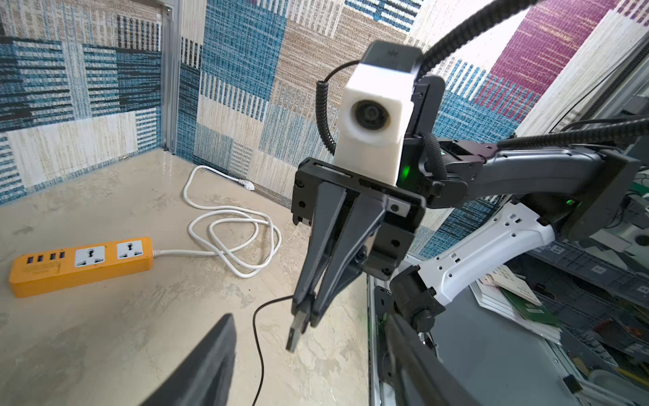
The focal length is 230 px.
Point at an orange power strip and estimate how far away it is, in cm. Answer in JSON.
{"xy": [55, 269], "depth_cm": 32.6}
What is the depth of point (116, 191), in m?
0.512
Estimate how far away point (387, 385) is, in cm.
39.2
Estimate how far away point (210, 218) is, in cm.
55.2
